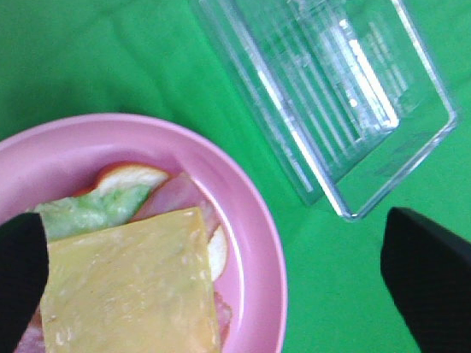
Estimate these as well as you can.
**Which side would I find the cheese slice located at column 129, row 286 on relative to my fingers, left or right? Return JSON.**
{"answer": "left"}

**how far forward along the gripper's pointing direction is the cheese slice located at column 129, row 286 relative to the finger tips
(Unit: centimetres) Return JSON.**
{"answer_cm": 7.4}

